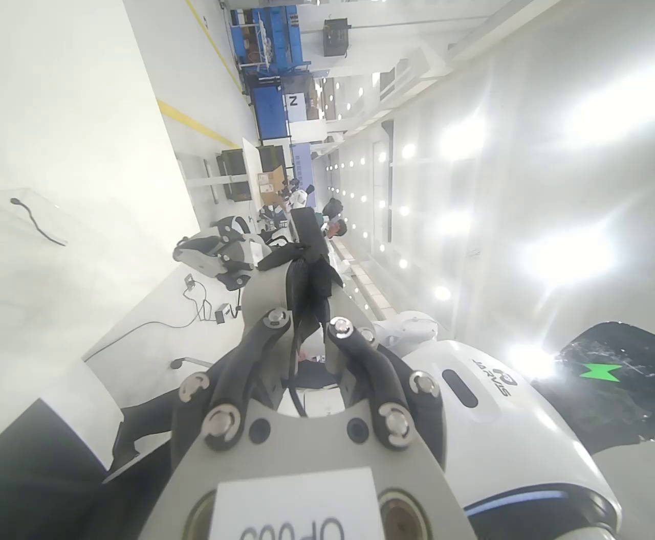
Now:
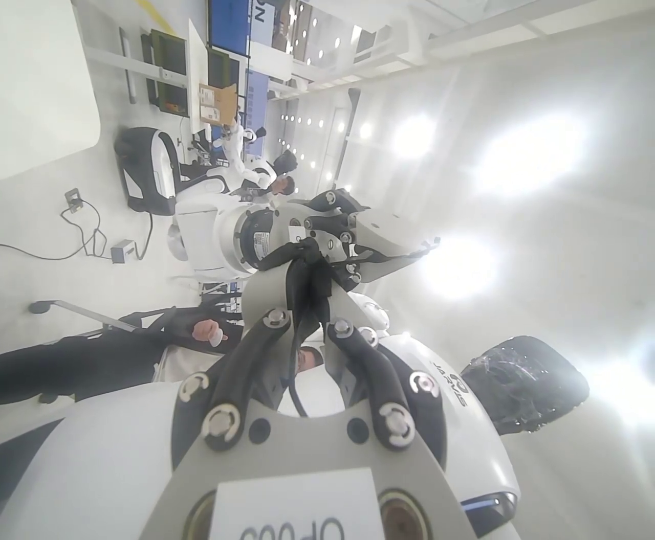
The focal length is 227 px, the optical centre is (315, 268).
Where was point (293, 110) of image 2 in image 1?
[336, 159]
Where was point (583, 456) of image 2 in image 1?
out of view
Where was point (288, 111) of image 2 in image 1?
[331, 162]
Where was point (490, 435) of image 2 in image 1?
[541, 426]
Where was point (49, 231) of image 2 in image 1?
[178, 306]
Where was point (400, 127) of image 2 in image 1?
[443, 135]
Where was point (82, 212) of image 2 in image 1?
[195, 289]
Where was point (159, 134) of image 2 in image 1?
[236, 218]
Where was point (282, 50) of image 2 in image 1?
[316, 118]
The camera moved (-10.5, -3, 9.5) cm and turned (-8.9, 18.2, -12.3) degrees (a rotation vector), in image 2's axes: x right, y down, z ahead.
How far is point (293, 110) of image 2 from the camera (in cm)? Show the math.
Same point in image 1: (336, 159)
Lens distortion: small
With the camera's turn undone = (336, 159) rotated by (8.9, -18.2, 12.3) degrees = (291, 111)
Parallax in x = 291 - 293 = -2 px, too small to triangulate
Depth ≈ 679.8 cm
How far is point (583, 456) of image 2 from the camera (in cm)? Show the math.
Same point in image 1: out of view, so can't triangulate
Depth ≈ 293.4 cm
